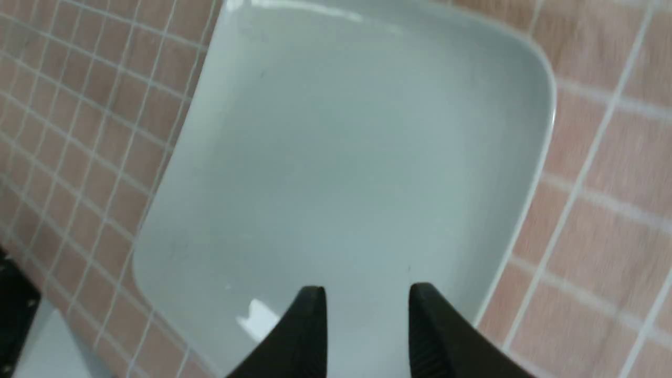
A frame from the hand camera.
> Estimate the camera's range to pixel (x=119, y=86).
45.0 cm
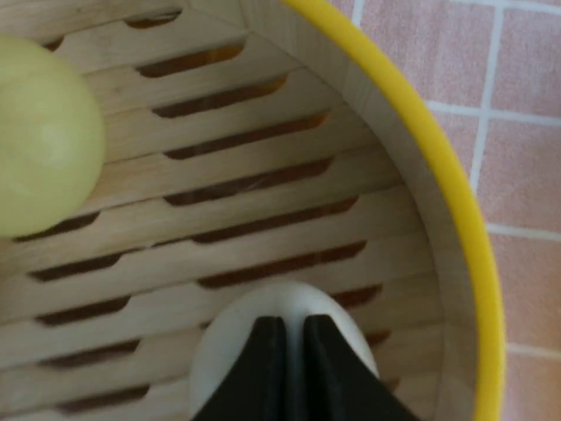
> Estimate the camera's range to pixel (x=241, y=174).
16.3 cm
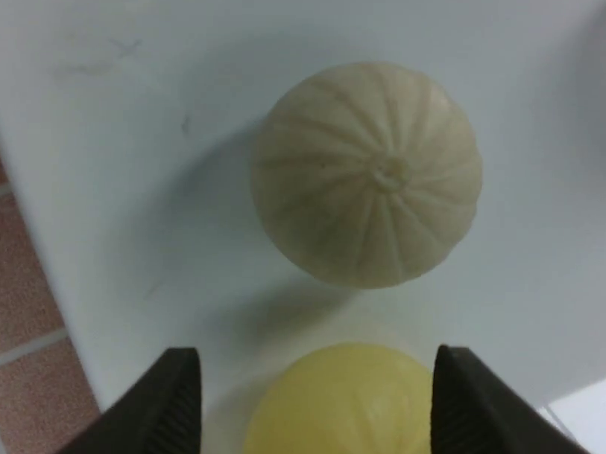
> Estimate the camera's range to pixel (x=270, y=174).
14.6 cm
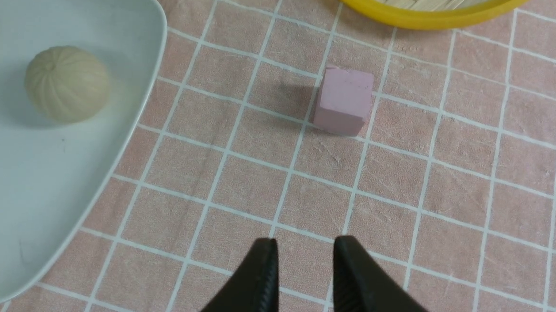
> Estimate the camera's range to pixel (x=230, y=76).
33.0 cm
